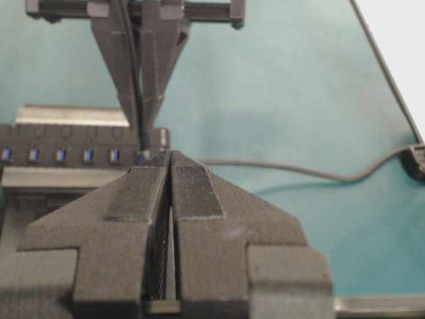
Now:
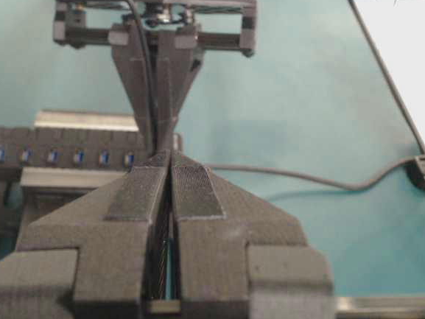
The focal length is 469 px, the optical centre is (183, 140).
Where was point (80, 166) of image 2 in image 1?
[64, 165]
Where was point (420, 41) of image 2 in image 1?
[415, 25]
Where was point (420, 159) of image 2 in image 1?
[415, 148]
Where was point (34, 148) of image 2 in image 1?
[16, 146]
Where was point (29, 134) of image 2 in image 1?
[10, 131]
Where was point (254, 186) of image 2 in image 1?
[245, 180]
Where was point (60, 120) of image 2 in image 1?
[43, 116]
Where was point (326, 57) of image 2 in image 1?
[319, 43]
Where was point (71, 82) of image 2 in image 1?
[55, 73]
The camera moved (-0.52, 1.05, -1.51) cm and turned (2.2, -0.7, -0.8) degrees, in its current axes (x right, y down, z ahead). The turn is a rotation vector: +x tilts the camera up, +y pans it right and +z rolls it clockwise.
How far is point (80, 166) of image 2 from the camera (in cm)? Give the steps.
Same point in image 1: (64, 165)
Lens distortion: small
Corrected for the turn = (64, 165) rotated by (-2.2, 0.7, 0.8) degrees = (69, 181)
Disparity in y = 181 - 166 = 15 px
Pixels from centre = 181 - 140 = 41 px
Depth = (focal length × move down - pixels from centre × move ahead) / disparity = (469 × 1.05 - 41 × (-1.51)) / 15 = (492.45 - (-61.91)) / 15 = 554.36 / 15 = 37.0 cm
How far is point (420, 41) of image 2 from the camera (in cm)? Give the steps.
Same point in image 1: (415, 25)
Lens distortion: small
Corrected for the turn = (415, 25) rotated by (-2.2, 0.7, 0.8) degrees = (422, 47)
Disparity in y = 47 - 41 = 6 px, too small to triangulate
Estimated depth ≈ 65.4 cm
